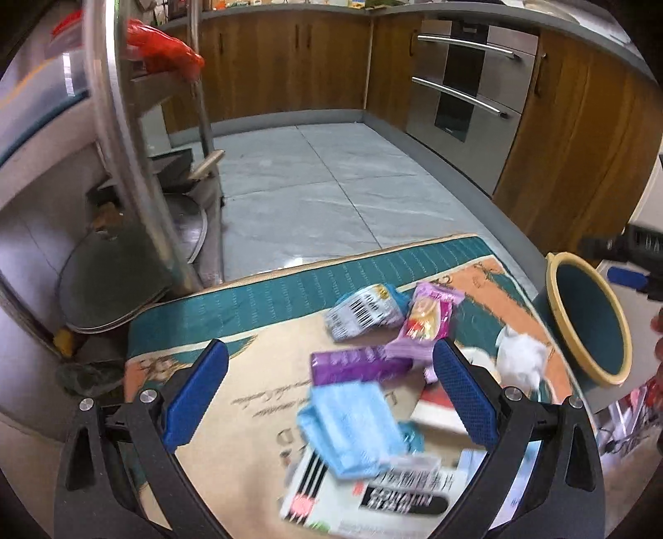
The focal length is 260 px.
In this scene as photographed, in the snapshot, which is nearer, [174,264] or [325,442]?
[325,442]

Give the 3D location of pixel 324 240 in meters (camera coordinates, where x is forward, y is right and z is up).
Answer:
(0.683, -0.013, 0.085)

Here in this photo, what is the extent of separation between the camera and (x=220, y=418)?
0.599 feet

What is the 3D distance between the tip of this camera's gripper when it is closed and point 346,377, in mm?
83

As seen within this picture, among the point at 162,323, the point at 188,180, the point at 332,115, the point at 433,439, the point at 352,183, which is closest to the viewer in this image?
the point at 433,439

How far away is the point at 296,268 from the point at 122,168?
8.49 inches

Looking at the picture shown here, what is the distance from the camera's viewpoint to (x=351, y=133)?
4.237 feet

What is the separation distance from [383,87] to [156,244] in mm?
1410

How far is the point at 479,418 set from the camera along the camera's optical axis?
0.201 ft

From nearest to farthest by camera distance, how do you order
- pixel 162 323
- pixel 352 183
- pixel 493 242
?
pixel 162 323, pixel 493 242, pixel 352 183

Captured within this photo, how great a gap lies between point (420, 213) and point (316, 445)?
0.786 metres

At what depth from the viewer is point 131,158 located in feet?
0.459

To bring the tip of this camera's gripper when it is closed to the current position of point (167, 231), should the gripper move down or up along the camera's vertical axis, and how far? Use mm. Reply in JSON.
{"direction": "up", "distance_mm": 74}

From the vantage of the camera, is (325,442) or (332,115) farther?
(332,115)

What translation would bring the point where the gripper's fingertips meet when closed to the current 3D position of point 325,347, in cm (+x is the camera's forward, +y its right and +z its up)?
(10.8, -0.3, -3.8)

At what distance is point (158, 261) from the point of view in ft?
0.708

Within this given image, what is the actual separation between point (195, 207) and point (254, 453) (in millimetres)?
391

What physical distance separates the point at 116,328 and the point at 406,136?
4.256 ft

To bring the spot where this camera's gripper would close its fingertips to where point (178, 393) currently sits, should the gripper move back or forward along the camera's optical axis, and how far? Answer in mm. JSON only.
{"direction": "back", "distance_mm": 65}

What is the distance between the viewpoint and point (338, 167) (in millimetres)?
977

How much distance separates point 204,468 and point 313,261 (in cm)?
52.4

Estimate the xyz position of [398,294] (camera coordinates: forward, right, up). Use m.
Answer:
(0.230, 0.064, -0.021)

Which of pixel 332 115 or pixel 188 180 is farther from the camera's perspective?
pixel 332 115

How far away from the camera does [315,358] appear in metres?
0.201

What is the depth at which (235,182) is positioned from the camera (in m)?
0.880

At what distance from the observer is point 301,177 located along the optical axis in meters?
0.909

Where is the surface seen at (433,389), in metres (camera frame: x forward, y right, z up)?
(0.188, 0.089, -0.100)
